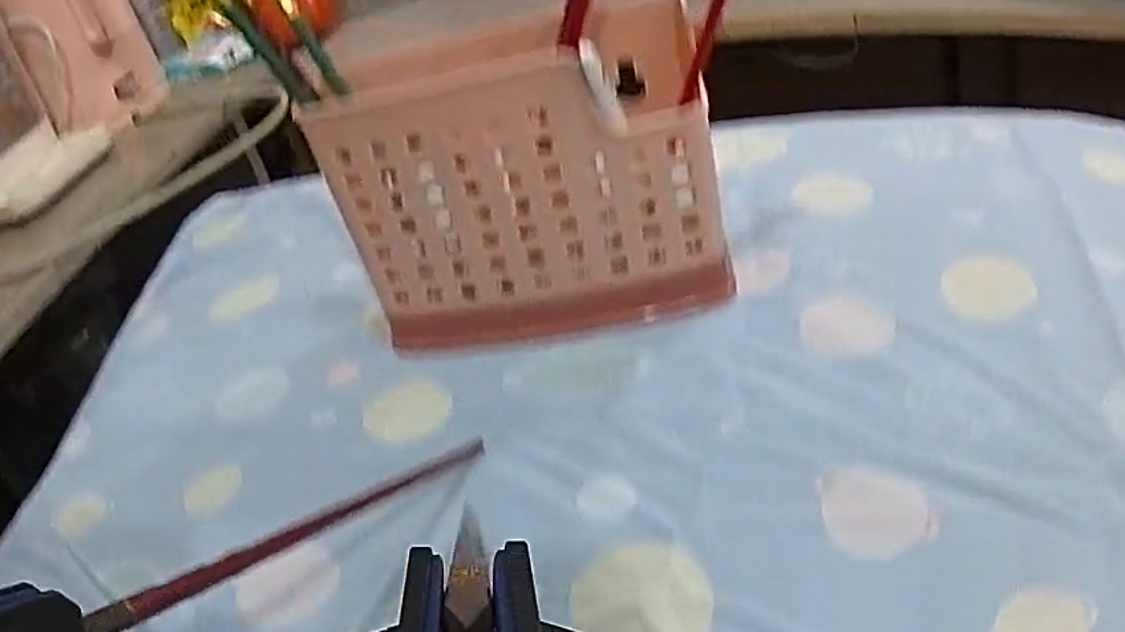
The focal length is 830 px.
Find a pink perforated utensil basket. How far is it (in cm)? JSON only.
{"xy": [500, 213], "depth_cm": 38.1}
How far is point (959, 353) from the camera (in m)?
0.33
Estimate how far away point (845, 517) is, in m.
0.29
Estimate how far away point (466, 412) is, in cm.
39.6
